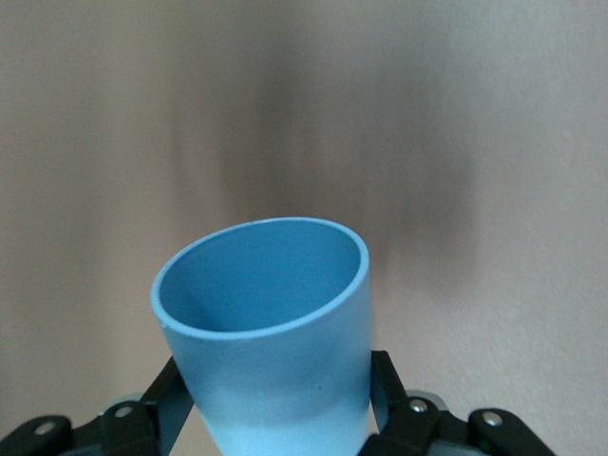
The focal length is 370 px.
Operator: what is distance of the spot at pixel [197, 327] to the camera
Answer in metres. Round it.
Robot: 0.14 m
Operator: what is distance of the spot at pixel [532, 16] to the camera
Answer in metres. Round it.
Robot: 0.17 m
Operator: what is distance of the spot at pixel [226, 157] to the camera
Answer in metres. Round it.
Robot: 0.23 m
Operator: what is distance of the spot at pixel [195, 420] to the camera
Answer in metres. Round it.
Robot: 0.25 m
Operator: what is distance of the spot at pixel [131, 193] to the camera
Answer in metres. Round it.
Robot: 0.26 m
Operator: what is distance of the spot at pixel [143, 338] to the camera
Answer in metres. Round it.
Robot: 0.26 m
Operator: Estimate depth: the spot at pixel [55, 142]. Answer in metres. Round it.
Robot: 0.29 m
